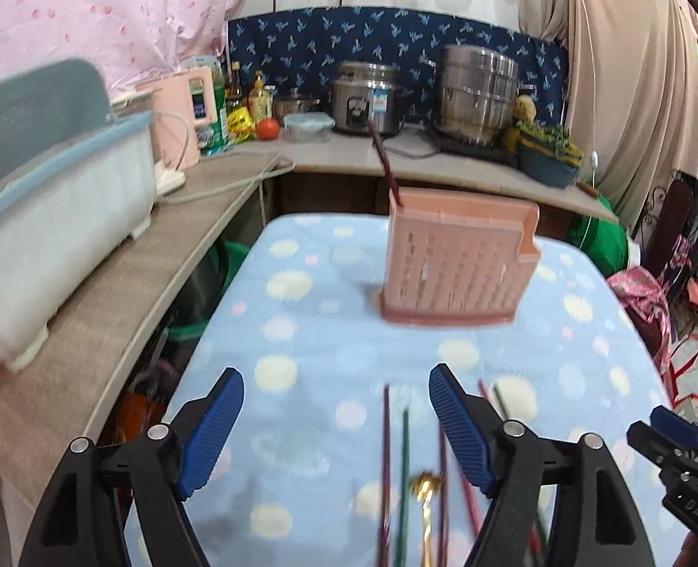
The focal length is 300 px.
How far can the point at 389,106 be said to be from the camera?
859mm

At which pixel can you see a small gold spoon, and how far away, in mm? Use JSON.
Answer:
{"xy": [425, 495], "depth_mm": 204}

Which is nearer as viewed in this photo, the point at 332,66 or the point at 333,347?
the point at 333,347

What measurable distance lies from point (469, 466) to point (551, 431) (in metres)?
0.266

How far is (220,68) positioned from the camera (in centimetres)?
94.3

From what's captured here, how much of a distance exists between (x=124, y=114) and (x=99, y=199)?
0.252m

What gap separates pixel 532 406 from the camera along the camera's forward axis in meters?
0.266

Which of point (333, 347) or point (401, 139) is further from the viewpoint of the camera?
point (401, 139)

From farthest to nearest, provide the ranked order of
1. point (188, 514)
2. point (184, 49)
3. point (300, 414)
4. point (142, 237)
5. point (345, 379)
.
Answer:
point (184, 49)
point (142, 237)
point (345, 379)
point (300, 414)
point (188, 514)

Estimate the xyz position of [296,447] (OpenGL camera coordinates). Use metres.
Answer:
(-0.045, -0.146, -0.238)

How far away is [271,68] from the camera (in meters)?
0.999

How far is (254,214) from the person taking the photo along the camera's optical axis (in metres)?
0.748

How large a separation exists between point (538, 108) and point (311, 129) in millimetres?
930

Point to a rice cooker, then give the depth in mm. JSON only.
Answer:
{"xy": [366, 98], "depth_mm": 821}

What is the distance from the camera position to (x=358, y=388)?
0.953ft

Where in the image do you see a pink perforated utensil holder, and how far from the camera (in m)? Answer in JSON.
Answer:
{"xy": [459, 263], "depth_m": 0.300}

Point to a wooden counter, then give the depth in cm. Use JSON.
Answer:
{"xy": [102, 283], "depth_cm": 29.3}

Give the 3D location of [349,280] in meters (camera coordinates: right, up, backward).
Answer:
(0.001, 0.005, -0.420)

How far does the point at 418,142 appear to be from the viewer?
0.926m

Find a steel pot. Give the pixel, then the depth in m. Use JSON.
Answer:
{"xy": [477, 96], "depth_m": 0.708}

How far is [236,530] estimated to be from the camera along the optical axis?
0.172 m

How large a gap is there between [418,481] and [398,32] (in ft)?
4.275
